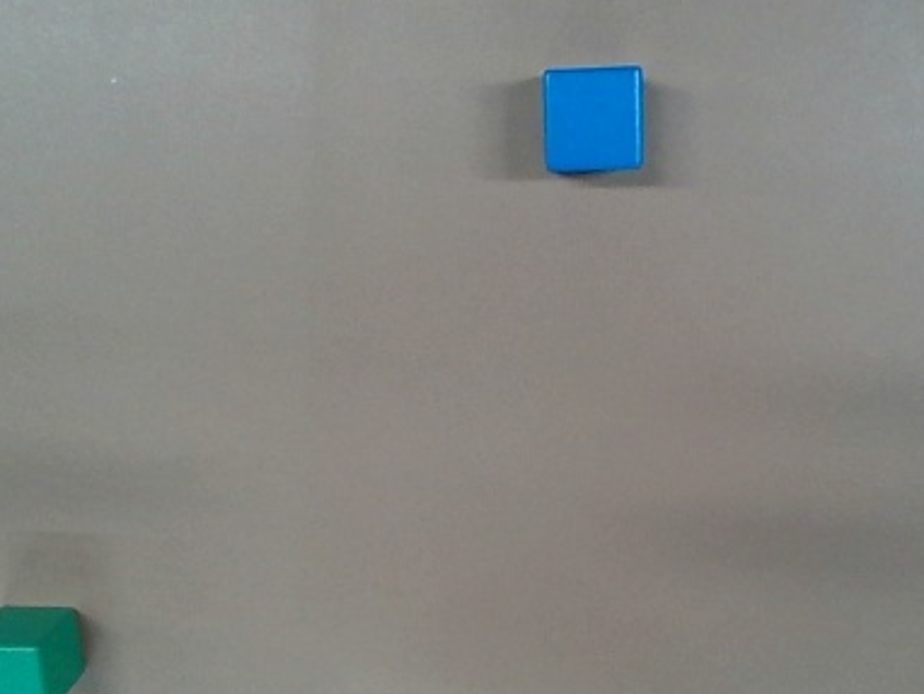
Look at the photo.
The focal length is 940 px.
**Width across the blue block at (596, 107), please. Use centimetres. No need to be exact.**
Around 5 centimetres

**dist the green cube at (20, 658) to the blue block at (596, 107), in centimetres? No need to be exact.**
Around 46 centimetres

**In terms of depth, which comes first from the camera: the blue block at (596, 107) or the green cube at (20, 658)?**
The blue block

